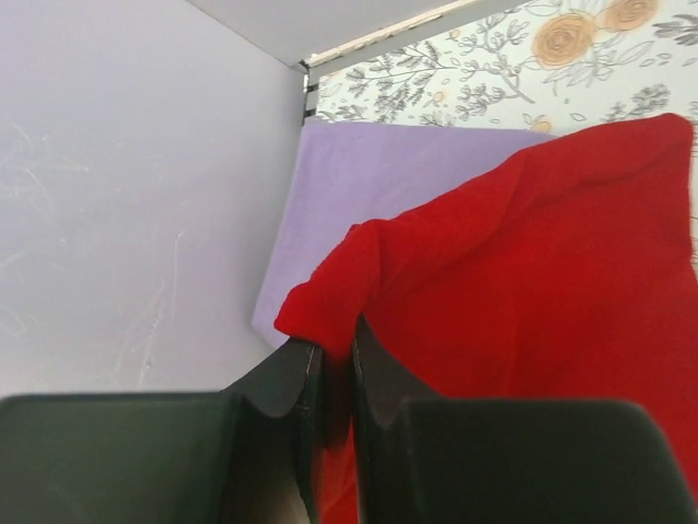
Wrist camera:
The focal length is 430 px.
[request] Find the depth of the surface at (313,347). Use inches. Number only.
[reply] 4.1
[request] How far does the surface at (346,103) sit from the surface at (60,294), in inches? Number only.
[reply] 11.9
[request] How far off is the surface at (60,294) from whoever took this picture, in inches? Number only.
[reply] 11.8
